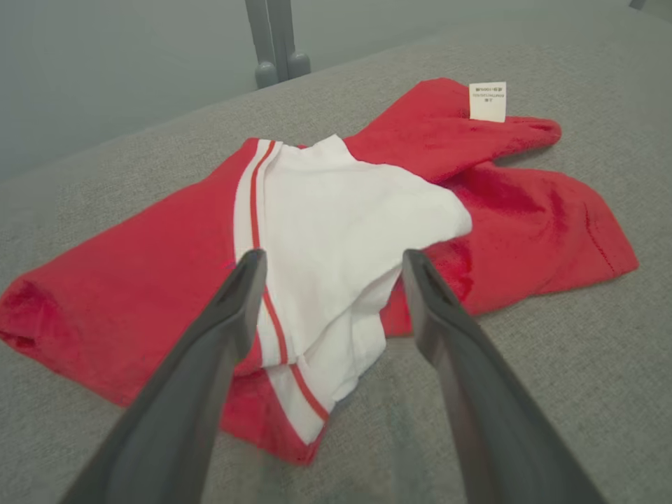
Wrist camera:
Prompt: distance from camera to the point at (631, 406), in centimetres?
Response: That's 17.4cm.

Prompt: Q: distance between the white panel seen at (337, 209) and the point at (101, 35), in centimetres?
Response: 49.9cm or so.

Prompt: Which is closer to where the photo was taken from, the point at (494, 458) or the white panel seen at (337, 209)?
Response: That would be the point at (494, 458).

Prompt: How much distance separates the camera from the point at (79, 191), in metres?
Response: It's 0.253m away.

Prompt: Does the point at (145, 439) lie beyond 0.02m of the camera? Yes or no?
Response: yes

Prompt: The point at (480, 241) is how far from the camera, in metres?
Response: The camera is 0.193m from the point at (480, 241).

